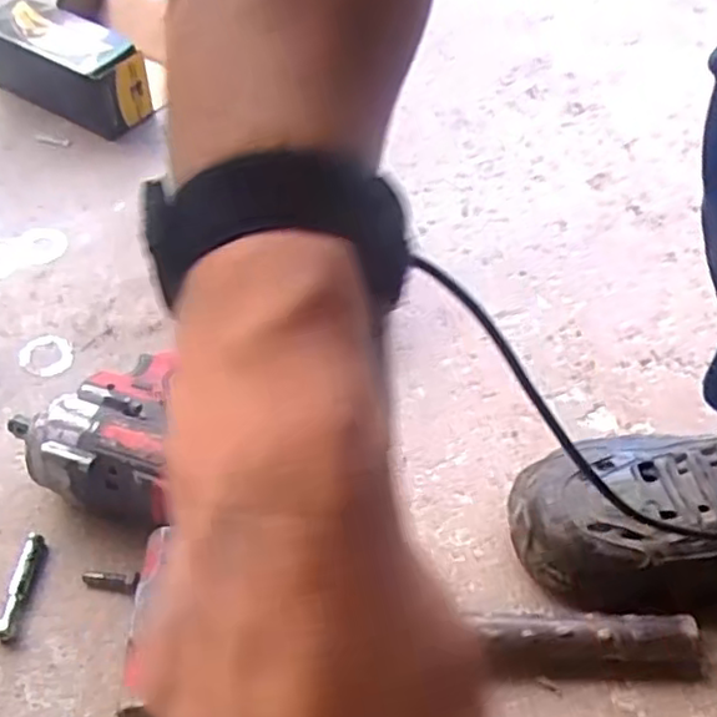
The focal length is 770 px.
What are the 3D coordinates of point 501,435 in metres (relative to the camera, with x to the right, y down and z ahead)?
(0.101, 0.056, 0.553)

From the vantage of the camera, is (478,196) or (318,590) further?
(478,196)

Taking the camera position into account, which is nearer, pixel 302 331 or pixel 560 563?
pixel 302 331

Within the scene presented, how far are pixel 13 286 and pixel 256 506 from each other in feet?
1.723

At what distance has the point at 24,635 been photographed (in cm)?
43.9

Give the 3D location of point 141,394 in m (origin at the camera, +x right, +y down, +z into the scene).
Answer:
(-0.142, 0.024, 0.494)

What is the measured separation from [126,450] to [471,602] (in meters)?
0.230

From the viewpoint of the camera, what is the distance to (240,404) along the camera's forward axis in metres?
0.172

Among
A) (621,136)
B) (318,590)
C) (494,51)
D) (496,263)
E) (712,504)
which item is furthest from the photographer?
(494,51)

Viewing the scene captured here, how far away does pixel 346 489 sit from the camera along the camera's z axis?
166 mm

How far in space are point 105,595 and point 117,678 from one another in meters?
0.053

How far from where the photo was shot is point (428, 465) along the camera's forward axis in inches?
20.86

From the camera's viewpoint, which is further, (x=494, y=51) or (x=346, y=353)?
(x=494, y=51)

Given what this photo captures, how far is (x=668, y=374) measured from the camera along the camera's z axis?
0.598 metres

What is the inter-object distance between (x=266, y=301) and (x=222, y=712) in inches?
3.99

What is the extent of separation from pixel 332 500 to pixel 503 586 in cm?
34.1

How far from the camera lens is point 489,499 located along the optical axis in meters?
0.517

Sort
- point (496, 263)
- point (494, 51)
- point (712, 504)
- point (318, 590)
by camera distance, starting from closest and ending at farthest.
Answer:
point (318, 590) → point (712, 504) → point (496, 263) → point (494, 51)

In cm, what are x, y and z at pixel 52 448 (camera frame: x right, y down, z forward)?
(-18.3, 5.4, 44.6)

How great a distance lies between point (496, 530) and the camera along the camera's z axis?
49.9 centimetres

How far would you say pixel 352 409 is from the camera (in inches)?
6.68

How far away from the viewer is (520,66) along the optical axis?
0.862 m

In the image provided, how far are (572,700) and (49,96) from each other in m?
0.706
